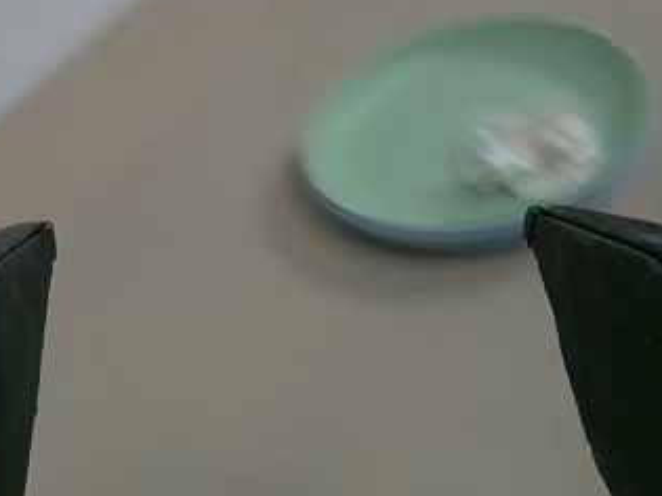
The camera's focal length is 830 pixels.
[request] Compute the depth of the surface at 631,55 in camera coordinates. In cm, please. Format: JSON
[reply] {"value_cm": 49.9}
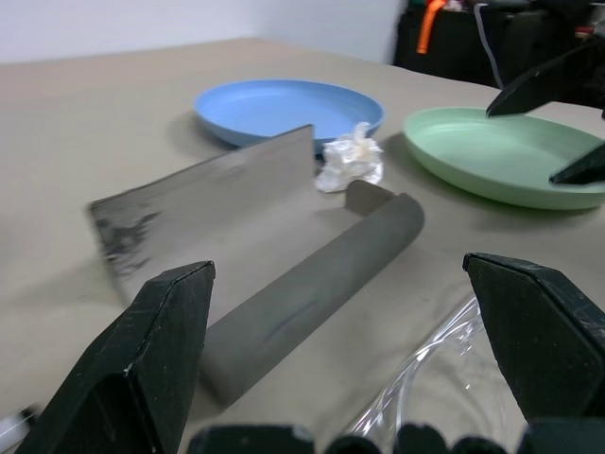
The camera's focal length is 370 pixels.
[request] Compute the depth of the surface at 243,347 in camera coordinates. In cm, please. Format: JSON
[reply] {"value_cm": 14.2}
